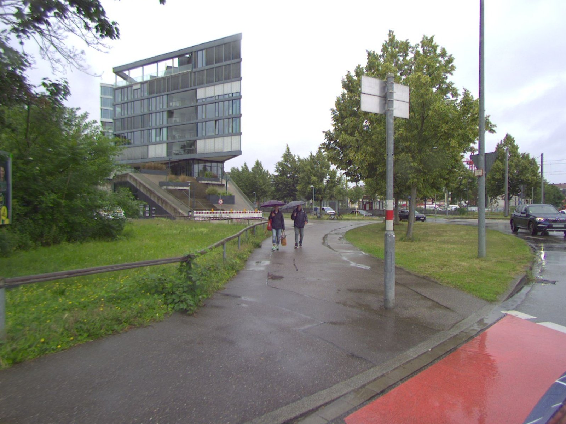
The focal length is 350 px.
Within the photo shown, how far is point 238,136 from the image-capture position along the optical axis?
57.4 m

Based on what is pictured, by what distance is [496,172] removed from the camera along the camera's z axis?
6583 centimetres

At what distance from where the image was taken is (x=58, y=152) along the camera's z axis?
15.5 meters

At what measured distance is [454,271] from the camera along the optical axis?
812cm

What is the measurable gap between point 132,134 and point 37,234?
199 feet

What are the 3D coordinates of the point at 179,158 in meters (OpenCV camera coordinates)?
(-18.69, -9.28, 63.29)

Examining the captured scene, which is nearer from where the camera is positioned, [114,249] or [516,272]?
[516,272]

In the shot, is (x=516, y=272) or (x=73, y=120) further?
(x=73, y=120)

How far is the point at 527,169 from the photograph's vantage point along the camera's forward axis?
205ft

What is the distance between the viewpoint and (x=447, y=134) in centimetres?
1385

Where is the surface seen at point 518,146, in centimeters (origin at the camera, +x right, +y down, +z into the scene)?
(4311, -1163, 6412)

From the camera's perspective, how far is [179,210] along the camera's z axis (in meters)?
41.2

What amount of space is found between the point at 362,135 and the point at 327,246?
20.2 feet

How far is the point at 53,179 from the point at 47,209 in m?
2.25

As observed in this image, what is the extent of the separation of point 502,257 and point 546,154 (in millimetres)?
49681

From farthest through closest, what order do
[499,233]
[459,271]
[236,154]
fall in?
[236,154]
[499,233]
[459,271]

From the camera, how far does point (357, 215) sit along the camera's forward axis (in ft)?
171

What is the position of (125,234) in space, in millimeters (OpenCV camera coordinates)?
(-8255, 1126, 18387)

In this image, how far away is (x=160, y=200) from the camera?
4426cm

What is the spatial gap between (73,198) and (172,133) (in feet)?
177

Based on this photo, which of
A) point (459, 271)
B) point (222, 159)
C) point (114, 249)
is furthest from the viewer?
point (222, 159)

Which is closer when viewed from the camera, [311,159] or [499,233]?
[499,233]

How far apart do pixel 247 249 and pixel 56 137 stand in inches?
458
